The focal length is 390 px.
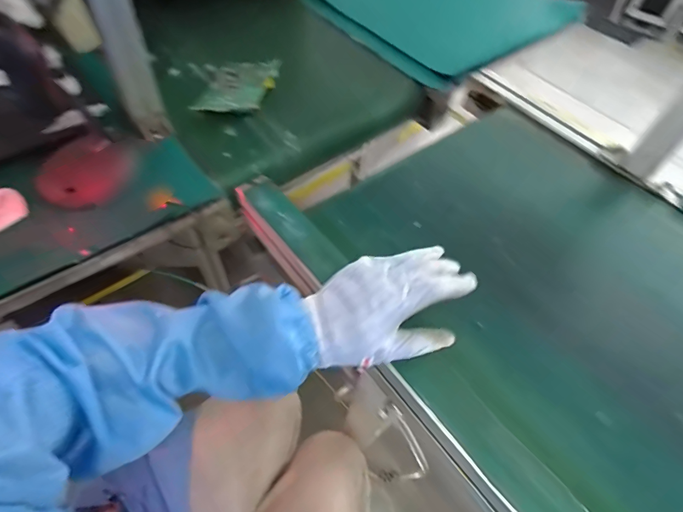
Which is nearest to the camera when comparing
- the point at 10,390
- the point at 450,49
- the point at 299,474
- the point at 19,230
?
the point at 10,390

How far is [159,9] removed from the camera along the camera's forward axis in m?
0.62

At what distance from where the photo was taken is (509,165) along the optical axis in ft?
1.91

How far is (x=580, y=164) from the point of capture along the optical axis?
56.5 cm

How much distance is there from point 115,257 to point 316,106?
0.61m

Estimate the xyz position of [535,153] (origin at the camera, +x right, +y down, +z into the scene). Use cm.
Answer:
(28.3, -14.9, 57.5)

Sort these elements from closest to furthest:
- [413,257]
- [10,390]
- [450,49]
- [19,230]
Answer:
[10,390], [413,257], [19,230], [450,49]

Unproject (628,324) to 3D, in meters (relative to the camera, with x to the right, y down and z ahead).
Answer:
(0.410, 0.098, 0.563)

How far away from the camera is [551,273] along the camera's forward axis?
1.983ft

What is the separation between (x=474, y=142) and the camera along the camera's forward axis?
0.57m

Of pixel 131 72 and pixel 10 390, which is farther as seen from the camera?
pixel 131 72

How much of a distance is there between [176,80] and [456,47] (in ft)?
2.74

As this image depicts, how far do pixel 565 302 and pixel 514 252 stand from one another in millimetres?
106

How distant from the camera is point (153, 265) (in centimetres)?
75.0

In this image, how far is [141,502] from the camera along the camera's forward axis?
46.9cm

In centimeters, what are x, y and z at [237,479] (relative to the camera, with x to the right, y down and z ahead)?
(-14.4, 30.9, 54.3)

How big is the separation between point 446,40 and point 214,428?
117.1 centimetres

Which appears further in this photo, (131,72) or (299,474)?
(299,474)

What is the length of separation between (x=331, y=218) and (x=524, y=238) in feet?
1.05

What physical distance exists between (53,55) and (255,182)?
0.787ft

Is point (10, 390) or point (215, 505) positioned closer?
point (10, 390)

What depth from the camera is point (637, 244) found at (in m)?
0.56

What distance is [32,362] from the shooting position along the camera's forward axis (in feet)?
0.90
